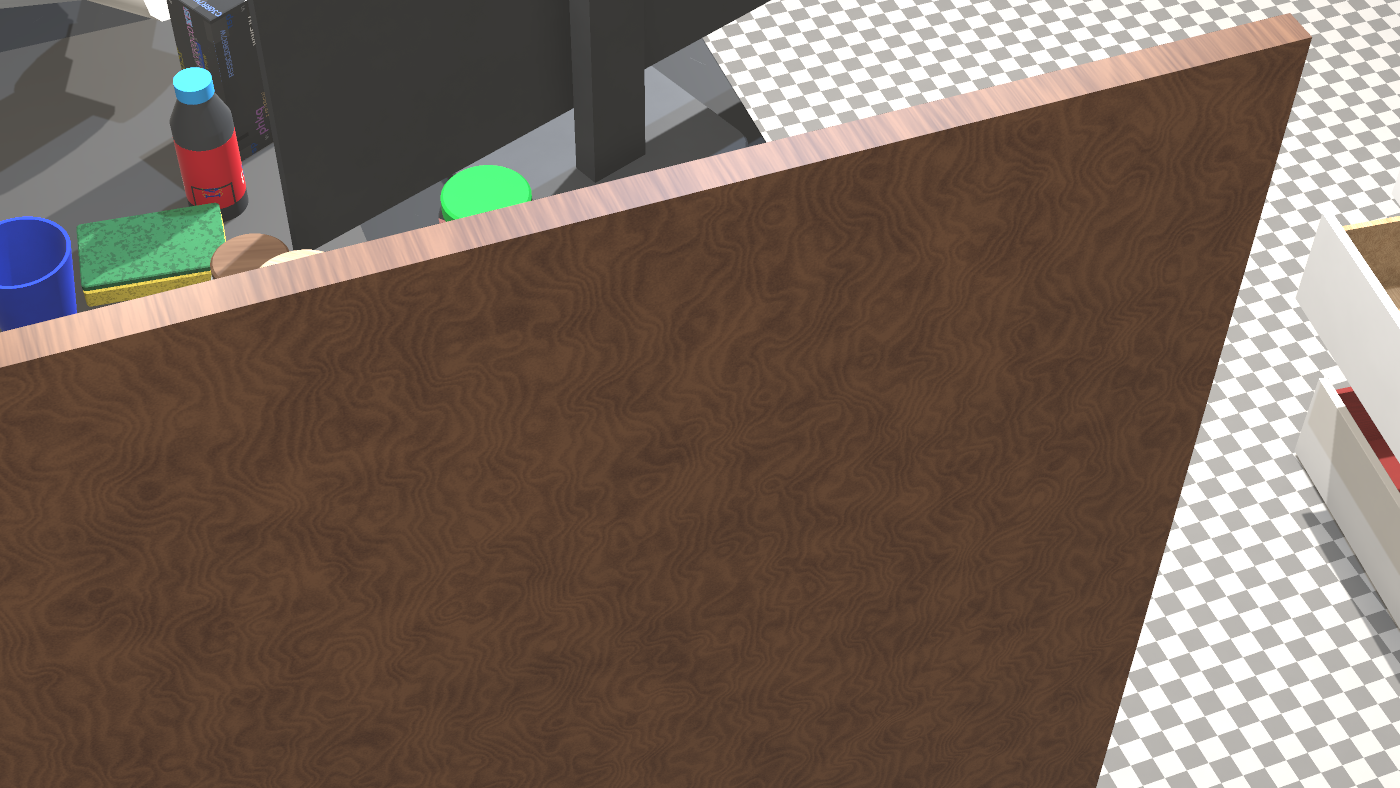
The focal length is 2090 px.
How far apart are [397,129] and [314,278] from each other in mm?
714

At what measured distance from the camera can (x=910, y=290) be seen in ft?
3.366

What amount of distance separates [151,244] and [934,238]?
86.0 centimetres

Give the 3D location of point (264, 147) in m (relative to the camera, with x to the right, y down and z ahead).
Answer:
(-0.371, -0.210, 1.779)

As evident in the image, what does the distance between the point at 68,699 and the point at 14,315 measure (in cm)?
63.5

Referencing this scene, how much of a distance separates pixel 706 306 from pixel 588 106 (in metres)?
0.738

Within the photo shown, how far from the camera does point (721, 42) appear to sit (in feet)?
11.118

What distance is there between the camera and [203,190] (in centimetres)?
169.0

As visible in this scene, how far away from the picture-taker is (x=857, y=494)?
1.133 meters

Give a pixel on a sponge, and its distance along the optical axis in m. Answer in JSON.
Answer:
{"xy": [148, 253], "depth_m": 1.657}

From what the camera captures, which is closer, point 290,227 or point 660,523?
point 660,523

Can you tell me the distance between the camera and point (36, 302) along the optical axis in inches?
61.64

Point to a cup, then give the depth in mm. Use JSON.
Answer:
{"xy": [34, 261], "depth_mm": 1621}

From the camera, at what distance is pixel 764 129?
10.648ft

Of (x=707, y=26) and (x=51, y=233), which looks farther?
(x=707, y=26)

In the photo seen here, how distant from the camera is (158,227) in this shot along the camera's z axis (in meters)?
1.678

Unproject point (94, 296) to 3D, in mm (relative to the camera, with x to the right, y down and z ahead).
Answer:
(-476, -77, 1641)

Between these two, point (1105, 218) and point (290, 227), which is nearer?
point (1105, 218)

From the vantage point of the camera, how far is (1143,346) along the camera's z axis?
1.133m
